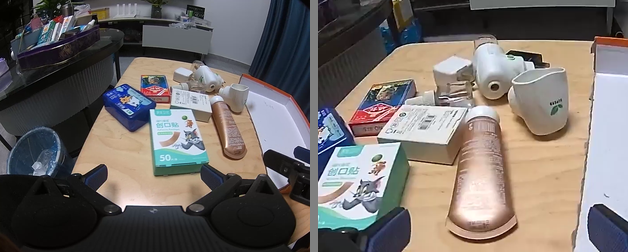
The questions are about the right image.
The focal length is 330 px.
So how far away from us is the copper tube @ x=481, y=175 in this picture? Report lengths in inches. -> 10.4
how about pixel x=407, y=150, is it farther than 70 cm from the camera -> Nope
